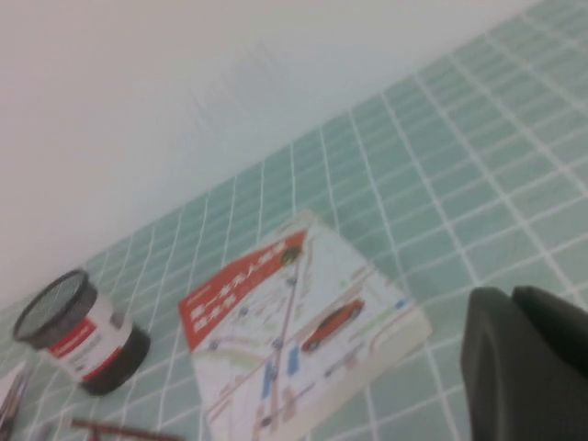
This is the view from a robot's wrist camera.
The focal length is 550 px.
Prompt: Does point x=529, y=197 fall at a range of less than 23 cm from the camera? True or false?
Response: False.

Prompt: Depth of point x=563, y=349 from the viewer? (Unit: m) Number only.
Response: 0.09

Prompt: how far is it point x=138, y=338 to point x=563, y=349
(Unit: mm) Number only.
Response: 532

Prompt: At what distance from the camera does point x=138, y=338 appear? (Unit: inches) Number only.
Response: 23

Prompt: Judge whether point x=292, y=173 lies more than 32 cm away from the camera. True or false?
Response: True.

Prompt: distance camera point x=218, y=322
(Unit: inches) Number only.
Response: 21

